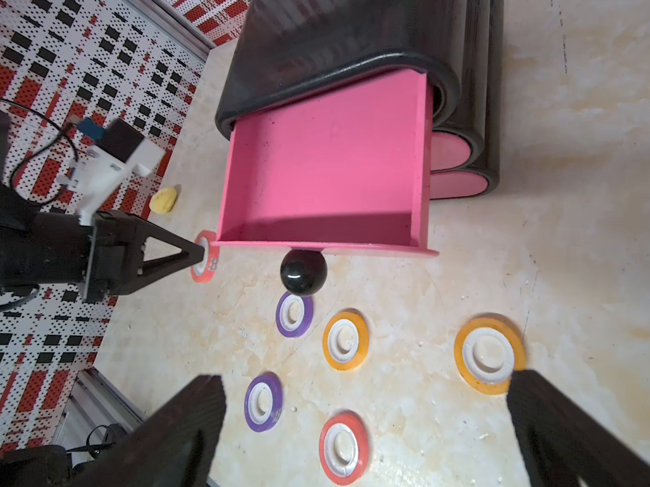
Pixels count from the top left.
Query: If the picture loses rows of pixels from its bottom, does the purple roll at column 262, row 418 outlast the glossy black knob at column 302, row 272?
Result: No
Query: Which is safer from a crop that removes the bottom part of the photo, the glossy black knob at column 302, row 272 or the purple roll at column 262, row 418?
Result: The glossy black knob
